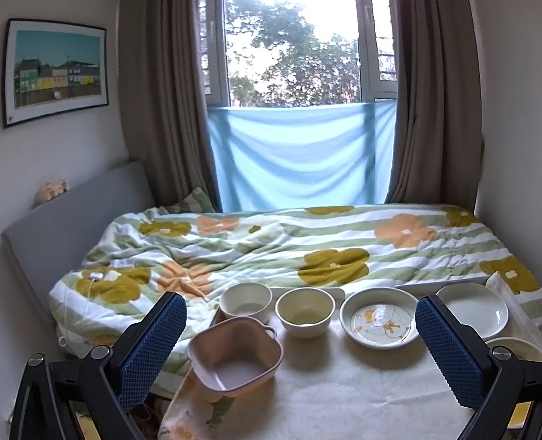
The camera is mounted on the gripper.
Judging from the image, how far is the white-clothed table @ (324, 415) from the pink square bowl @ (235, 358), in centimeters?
~20.7 centimetres.
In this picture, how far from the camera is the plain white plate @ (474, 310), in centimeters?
~45.8 centimetres.
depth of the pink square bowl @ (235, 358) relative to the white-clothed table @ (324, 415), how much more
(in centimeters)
~14.0 centimetres.
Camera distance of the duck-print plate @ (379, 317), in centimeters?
~51.3 centimetres.
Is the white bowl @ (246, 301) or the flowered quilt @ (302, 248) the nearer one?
The white bowl.
